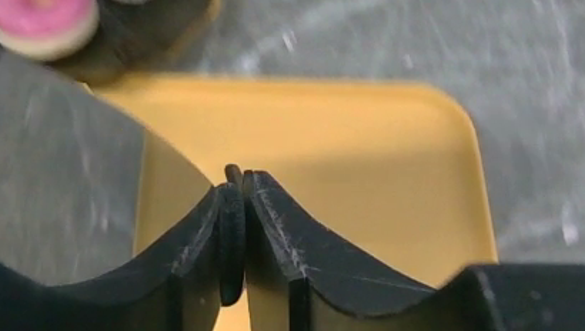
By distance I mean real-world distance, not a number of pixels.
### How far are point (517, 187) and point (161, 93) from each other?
21.5 cm

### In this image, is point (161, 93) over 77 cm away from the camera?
No

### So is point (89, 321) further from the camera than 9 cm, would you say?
No

